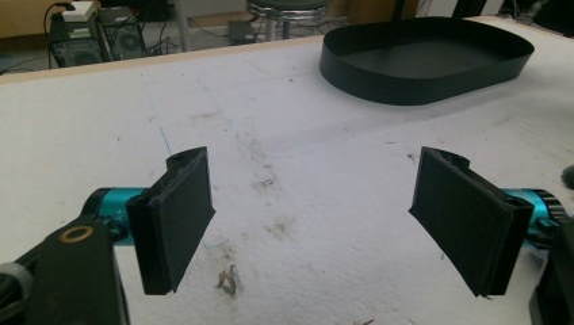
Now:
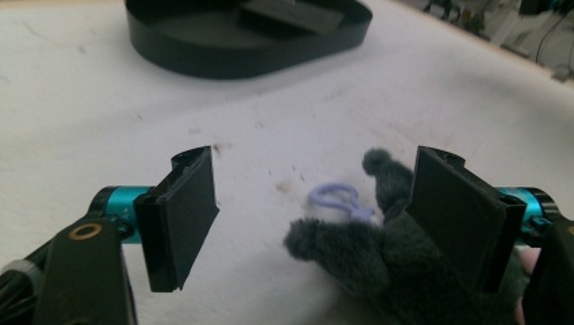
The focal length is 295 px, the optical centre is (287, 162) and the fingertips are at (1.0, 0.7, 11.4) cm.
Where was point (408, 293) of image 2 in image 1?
out of view
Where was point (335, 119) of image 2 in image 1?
[508, 142]
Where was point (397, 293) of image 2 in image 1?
out of view
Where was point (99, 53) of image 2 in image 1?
[303, 83]
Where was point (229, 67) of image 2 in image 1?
[407, 94]
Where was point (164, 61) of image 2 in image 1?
[351, 89]
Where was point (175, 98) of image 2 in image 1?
[366, 117]
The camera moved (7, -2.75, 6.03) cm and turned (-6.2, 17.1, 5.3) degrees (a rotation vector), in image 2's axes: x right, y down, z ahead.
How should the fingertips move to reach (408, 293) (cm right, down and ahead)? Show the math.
Same point in image 1: out of view, so can't triangulate
Depth ~ 12.4 cm
Right of the camera = (x - centre x) * depth / focal length = (408 - 287) * 12.4 / 295 = 5.1 cm
Down from the camera = (y - centre y) * depth / focal length = (293 - 162) * 12.4 / 295 = 5.5 cm
From the fingertips = (right, down, depth) - fingertips = (5.1, 5.5, 12.4) - (1.0, 0.7, 11.4) = (4.1, 4.8, 1.0) cm
Between the fingers? no
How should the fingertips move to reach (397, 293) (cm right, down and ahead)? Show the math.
Same point in image 1: out of view, so can't triangulate
Depth ~ 12.5 cm
Right of the camera = (x - centre x) * depth / focal length = (397 - 287) * 12.5 / 295 = 4.7 cm
Down from the camera = (y - centre y) * depth / focal length = (293 - 162) * 12.5 / 295 = 5.6 cm
From the fingertips = (right, down, depth) - fingertips = (4.7, 5.6, 12.5) - (1.0, 0.7, 11.4) = (3.7, 4.9, 1.1) cm
Between the fingers? no
